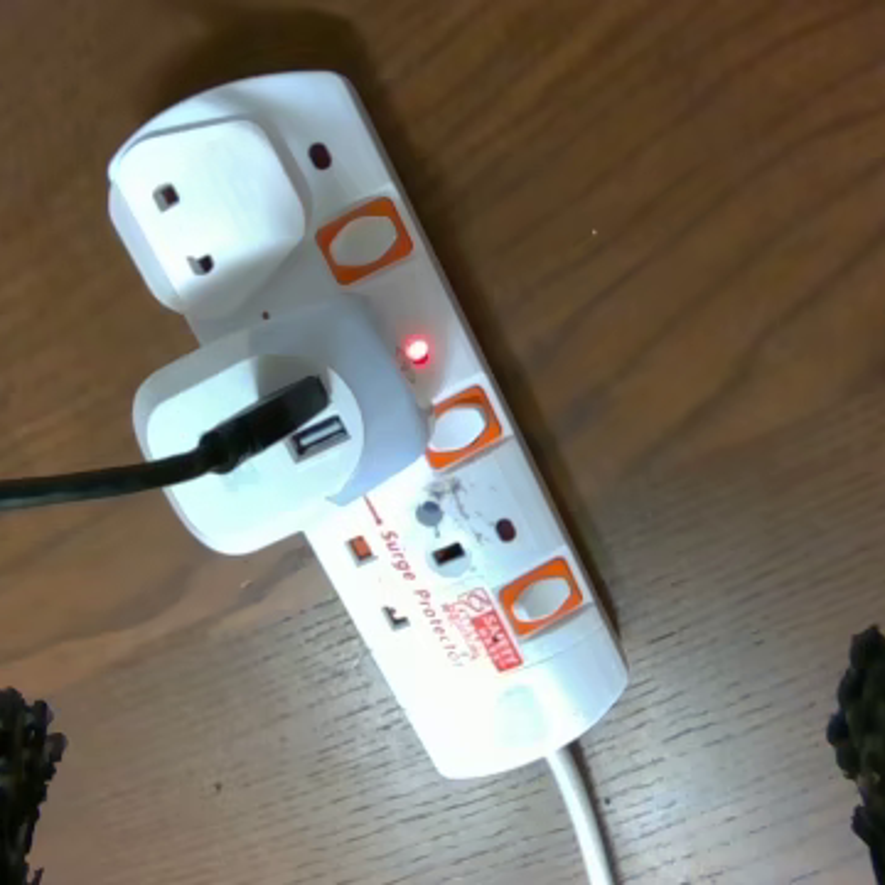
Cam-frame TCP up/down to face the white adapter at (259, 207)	Up.
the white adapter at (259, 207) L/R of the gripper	Left.
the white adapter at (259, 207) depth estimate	0.198m.
